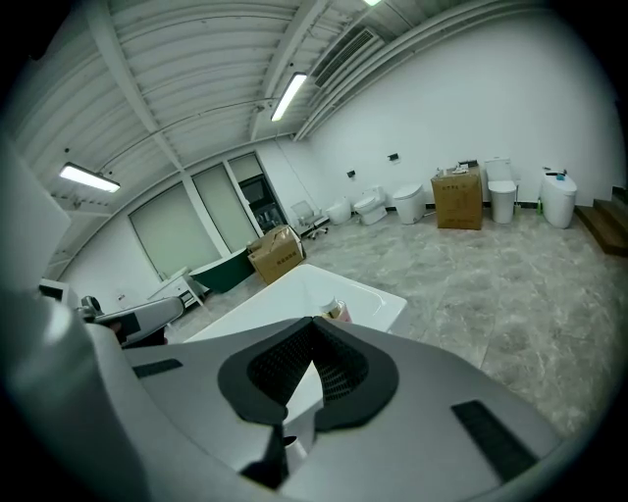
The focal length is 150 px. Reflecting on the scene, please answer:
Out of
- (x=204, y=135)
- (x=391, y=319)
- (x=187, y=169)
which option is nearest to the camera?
(x=391, y=319)

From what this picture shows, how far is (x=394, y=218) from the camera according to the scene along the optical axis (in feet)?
8.469

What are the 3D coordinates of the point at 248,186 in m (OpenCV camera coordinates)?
(-1.707, -1.505, 3.414)

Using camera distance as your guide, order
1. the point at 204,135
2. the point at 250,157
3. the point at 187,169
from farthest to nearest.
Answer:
the point at 250,157, the point at 187,169, the point at 204,135

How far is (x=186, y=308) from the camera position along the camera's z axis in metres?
2.642

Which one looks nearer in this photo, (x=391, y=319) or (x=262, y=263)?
(x=391, y=319)

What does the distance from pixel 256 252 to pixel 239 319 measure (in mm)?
1768

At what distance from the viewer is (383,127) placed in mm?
2133

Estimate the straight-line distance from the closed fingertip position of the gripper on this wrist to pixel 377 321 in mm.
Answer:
402

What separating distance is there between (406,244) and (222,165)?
13.603 feet

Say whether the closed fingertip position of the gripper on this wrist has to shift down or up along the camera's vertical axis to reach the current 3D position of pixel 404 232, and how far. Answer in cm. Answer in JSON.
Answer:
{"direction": "up", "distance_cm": 24.7}

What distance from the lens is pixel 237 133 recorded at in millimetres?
2618

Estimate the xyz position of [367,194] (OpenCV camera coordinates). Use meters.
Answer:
(1.048, -1.070, 2.890)

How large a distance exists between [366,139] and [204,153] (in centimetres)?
345.2

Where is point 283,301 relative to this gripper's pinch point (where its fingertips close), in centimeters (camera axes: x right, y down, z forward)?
(-21.2, 30.7, 81.9)

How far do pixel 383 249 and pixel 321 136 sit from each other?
3.346 metres

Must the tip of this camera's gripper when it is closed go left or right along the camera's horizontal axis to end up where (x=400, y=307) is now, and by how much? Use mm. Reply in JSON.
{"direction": "right", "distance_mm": 271}

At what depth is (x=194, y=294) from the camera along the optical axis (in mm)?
2405

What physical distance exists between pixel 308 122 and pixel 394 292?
3747mm

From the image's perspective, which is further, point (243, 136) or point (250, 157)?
point (250, 157)

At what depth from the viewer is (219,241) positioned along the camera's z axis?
3.057m

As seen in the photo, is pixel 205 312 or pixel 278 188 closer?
pixel 205 312

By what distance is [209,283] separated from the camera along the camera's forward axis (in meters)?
2.462

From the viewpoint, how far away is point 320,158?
380.2 cm

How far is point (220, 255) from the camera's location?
315.7cm

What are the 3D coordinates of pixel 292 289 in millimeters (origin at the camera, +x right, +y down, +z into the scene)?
(-157, 288, 959)

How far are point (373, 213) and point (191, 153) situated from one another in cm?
399.7
